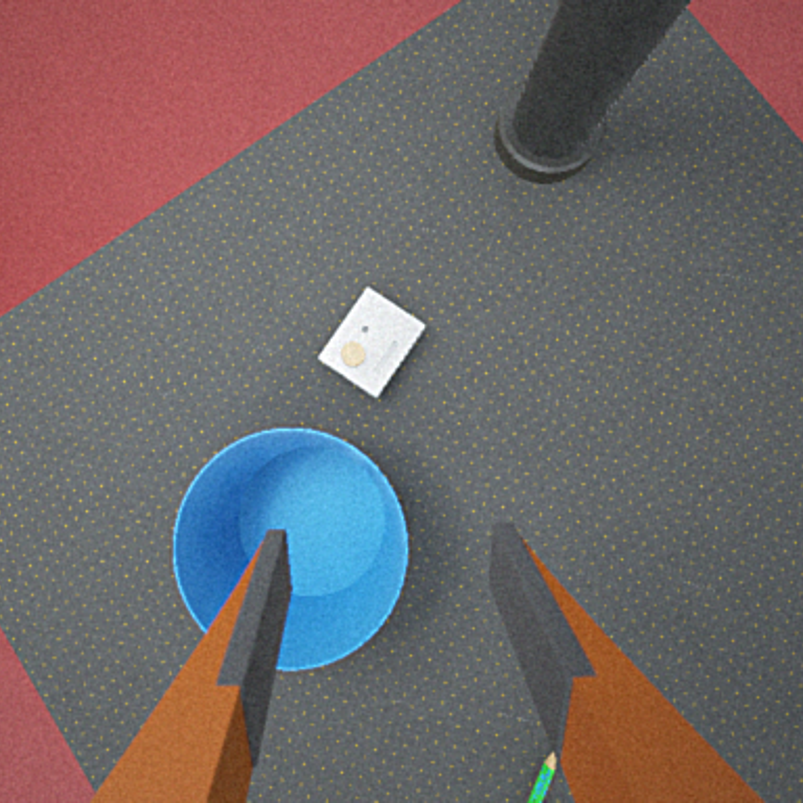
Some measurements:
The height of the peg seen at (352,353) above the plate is 0.3 inches.
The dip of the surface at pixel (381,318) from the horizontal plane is 1°.
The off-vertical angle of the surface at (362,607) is 8°.
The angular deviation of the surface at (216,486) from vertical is 8°.
